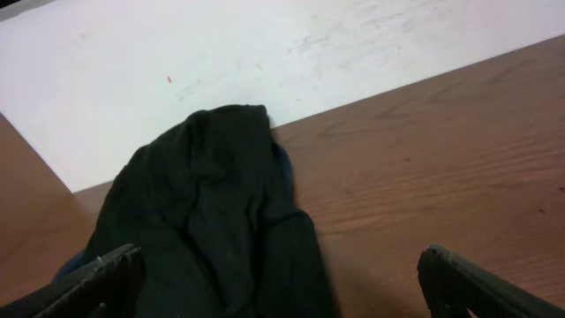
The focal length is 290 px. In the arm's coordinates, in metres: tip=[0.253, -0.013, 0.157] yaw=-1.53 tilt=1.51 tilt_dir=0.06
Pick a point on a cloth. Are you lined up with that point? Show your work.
Cloth: pixel (199, 204)
Where the gripper would land, going straight down: below the image
Error right in the image ≈ -0.140 m
Error up in the image ≈ 0.207 m
Image right, in the arm's axes = (cos(yaw), sin(yaw)) = (cos(-1.53), sin(-1.53)) = (0.041, -0.999)
Image up, in the arm's axes = (-sin(yaw), cos(yaw)) = (0.999, 0.041)
Move = error right × image right + error up × image up = -0.140 × (0.041, -0.999) + 0.207 × (0.999, 0.041) = (0.201, 0.148) m
Target = tip + move = (0.253, -0.013) + (0.201, 0.148) = (0.454, 0.135) m
Length of the move = √(0.201² + 0.148²) = 0.250 m
Lined up (within 0.02 m)? 0.250 ≥ 0.02, so no
